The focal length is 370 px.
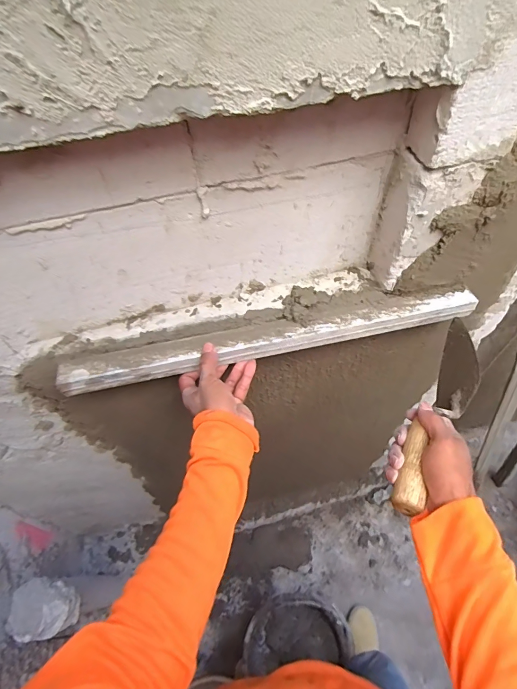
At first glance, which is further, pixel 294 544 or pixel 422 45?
pixel 294 544

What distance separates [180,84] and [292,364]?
1.446ft

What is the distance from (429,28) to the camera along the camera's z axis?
296 millimetres

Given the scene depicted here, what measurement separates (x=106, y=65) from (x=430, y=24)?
25.3cm

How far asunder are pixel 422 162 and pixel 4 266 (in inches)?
18.88

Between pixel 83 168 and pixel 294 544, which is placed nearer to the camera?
pixel 83 168

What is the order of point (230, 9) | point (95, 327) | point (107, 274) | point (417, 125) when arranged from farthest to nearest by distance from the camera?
point (95, 327) → point (107, 274) → point (417, 125) → point (230, 9)

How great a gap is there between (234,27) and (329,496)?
1.385 metres

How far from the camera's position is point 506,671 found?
0.302 meters

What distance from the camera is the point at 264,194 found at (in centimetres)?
43.8

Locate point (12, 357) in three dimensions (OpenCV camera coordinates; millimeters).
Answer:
(-346, 18, 523)

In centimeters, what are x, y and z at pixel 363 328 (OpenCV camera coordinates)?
(15.1, -2.3, 53.8)

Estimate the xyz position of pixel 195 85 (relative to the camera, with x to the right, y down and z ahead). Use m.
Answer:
(-0.049, -0.204, 0.293)

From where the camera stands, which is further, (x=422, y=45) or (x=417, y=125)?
(x=417, y=125)

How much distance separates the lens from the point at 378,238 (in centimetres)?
53.5

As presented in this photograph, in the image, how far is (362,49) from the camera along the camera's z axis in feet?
0.978

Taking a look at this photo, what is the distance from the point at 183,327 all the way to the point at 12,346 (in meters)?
0.232

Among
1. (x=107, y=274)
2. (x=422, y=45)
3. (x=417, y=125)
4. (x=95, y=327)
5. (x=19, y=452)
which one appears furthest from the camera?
(x=19, y=452)

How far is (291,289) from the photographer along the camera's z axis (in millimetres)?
558

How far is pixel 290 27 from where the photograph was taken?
27.7 centimetres

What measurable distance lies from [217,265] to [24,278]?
0.232 meters

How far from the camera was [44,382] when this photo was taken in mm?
530

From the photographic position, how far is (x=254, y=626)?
1066 millimetres
